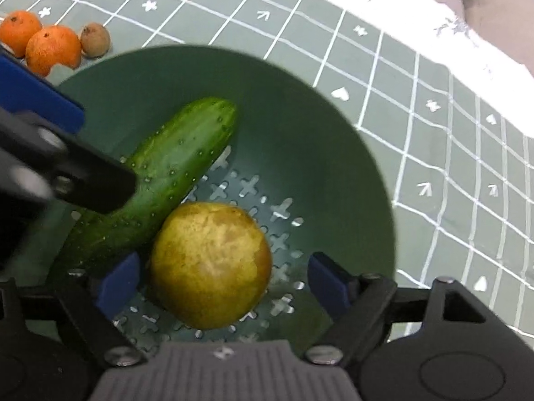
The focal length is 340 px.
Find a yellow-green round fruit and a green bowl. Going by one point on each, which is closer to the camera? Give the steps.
Yellow-green round fruit: pixel (212, 265), depth ≈ 13.6 cm
Green bowl: pixel (320, 123), depth ≈ 18.1 cm
Comparison: 13.6 < 18.1
Closer to the camera: yellow-green round fruit
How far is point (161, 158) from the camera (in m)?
0.18
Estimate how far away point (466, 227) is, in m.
0.25
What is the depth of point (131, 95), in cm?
18.7
